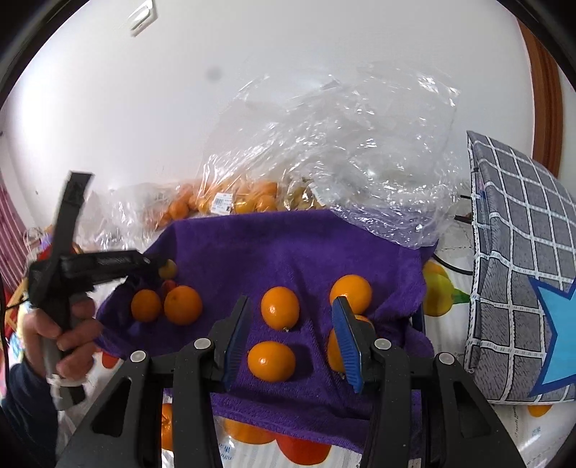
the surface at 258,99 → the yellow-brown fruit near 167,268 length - 273 mm
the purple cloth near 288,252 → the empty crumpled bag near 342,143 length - 152 mm
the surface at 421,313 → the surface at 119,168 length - 783 mm
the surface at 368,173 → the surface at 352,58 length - 220 mm
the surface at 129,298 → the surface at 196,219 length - 149 mm
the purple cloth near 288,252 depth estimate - 252 mm
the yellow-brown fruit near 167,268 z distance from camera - 240 mm
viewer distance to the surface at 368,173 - 238 mm
